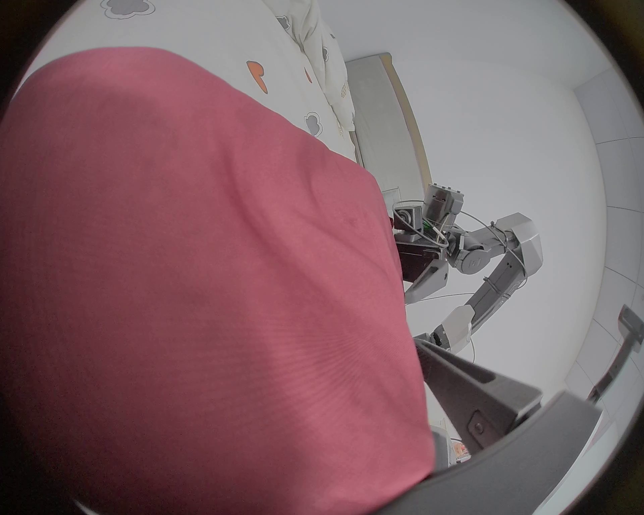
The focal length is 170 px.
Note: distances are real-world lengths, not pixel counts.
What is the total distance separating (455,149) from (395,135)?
438 millimetres

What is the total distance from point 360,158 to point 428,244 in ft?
3.018

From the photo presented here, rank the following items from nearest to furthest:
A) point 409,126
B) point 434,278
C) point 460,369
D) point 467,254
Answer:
point 460,369 < point 434,278 < point 467,254 < point 409,126

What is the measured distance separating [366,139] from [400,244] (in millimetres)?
956

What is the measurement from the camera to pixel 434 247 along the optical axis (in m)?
0.173

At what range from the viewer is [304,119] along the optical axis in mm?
219

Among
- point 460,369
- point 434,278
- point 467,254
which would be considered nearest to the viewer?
point 460,369

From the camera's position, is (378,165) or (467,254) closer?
(467,254)

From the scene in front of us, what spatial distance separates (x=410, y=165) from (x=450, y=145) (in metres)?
0.396

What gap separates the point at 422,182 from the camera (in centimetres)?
84.0

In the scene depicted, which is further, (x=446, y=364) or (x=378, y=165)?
(x=378, y=165)

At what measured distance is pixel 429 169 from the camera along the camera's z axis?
857mm

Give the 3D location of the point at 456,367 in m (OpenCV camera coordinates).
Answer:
(0.054, 0.043, 0.051)

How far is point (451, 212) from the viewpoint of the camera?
0.203 meters

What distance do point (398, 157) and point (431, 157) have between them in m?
0.276

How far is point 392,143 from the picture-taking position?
2.703ft

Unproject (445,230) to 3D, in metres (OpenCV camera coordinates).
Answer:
(0.186, -0.042, 0.226)

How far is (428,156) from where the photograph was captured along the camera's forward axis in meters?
0.887

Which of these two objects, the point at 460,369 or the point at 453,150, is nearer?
the point at 460,369

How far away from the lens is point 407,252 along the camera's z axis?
192 millimetres

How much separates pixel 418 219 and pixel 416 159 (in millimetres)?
887

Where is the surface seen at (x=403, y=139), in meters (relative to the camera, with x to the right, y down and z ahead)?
(0.457, -0.664, 0.802)

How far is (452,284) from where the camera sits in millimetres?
915
